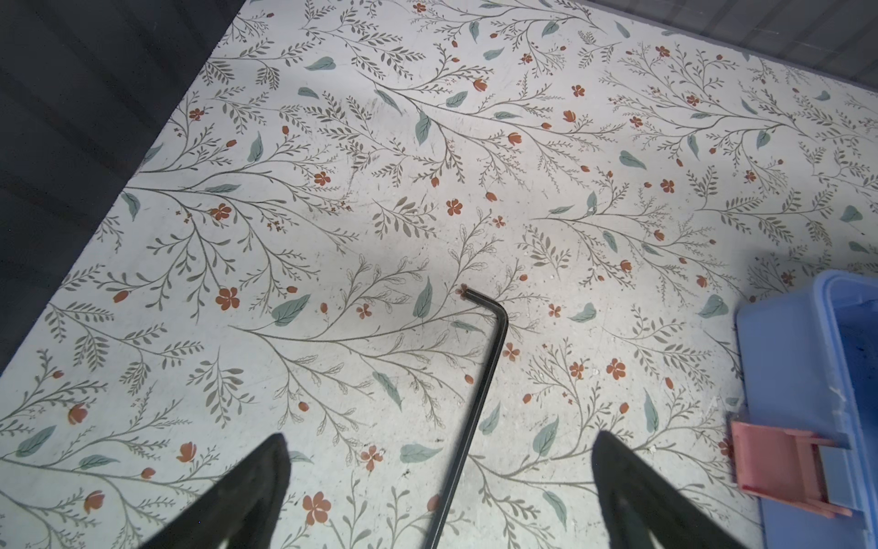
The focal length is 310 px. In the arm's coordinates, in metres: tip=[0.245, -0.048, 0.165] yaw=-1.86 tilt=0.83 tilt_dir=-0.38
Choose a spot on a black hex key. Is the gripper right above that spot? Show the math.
Black hex key: pixel (480, 395)
Where the gripper would land: (417, 419)
Gap right in the image: about 0.050 m
Gap up in the image: about 0.017 m
Image right, in the arm's axes = (cos(yaw), sin(yaw)) = (cos(-1.86), sin(-1.86)) = (-0.285, -0.958)
Image up, in the arm's axes = (-sin(yaw), cos(yaw)) = (0.958, -0.285)
Move = gap right * image right + gap up * image up = 0.050 * (-0.285, -0.958) + 0.017 * (0.958, -0.285) = (0.002, -0.053) m
Target = tip + move = (0.245, -0.048) + (0.002, -0.053) = (0.247, -0.101) m
Distance to move = sqrt(0.002^2 + (-0.053)^2) = 0.053 m
Lined up (within 0.02 m)? 0.053 >= 0.02, so no
